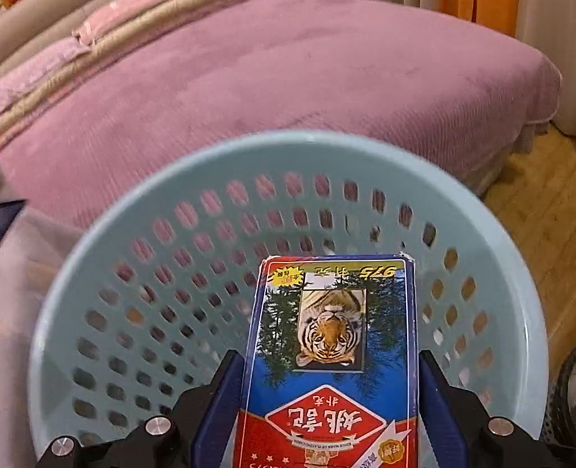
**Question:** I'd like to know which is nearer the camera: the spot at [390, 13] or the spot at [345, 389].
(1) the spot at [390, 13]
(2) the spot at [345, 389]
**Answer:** 2

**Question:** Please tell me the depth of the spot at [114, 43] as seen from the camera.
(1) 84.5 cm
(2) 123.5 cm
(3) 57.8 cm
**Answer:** 2

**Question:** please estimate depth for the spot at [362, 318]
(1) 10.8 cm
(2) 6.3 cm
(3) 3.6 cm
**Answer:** 1

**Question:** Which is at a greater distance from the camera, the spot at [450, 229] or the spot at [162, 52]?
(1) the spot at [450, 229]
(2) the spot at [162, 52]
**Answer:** 2

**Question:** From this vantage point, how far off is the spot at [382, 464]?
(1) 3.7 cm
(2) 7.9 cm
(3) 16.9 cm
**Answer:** 2

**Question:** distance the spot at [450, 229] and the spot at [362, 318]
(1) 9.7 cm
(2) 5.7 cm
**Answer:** 1

